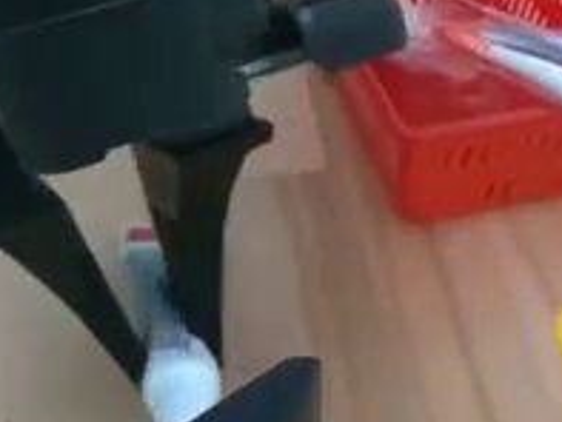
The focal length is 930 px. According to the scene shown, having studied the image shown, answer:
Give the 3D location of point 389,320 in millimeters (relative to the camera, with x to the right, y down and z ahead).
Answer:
(37, 36, 305)

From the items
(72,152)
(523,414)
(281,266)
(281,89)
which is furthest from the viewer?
(281,89)

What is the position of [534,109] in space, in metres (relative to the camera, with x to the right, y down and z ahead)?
(0.085, -0.034, 0.301)

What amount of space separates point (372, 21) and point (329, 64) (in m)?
0.02

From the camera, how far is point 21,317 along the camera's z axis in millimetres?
311

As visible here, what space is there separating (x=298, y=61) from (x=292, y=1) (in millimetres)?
16

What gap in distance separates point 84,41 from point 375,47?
100 mm

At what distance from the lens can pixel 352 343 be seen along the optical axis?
0.30 m

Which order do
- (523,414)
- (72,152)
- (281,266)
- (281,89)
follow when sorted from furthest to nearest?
(281,89) → (281,266) → (523,414) → (72,152)

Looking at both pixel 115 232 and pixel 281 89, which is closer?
pixel 115 232

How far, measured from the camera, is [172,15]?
18.8cm

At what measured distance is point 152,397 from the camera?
0.887 ft

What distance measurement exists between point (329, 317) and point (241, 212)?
58mm

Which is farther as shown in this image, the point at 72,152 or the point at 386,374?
the point at 386,374

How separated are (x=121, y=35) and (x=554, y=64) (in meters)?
0.17

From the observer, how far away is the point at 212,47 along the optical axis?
0.637 feet

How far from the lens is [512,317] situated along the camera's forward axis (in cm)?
30.5

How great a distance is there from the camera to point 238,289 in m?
0.32

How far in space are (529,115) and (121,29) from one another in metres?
0.16

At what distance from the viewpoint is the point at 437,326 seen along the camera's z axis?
0.30 metres

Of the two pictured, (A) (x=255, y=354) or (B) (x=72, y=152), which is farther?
(A) (x=255, y=354)

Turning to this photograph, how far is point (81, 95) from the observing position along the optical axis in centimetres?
18.9

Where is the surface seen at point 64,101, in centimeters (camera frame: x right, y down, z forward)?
(-4.1, -2.1, 18.8)
